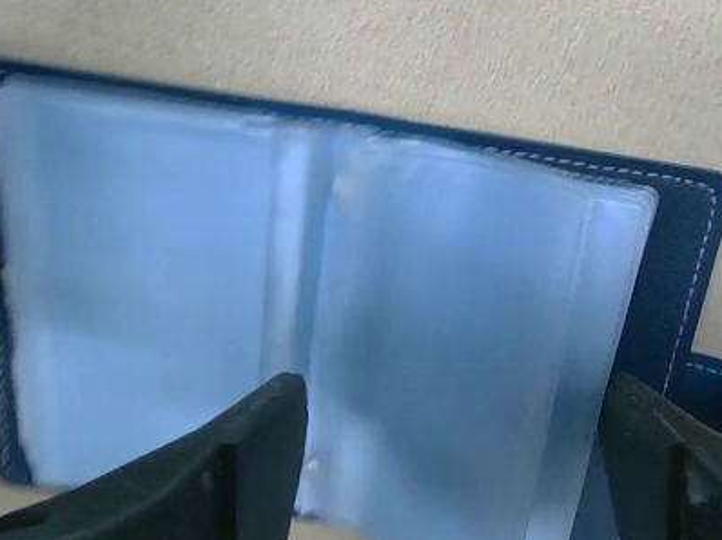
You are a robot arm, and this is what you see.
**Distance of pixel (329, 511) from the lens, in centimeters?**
About 17.7 cm.

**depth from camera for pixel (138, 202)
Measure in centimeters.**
About 15.8 cm.

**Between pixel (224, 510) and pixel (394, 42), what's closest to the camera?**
Pixel (224, 510).

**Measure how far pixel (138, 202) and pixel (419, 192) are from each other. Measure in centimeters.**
About 6.0 cm.

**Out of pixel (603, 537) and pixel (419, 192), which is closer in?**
Pixel (419, 192).

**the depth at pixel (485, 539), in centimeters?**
About 15.0 cm.

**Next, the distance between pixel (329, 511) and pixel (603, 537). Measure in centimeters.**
About 7.0 cm.

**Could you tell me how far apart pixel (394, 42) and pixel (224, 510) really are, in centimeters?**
About 9.5 cm.

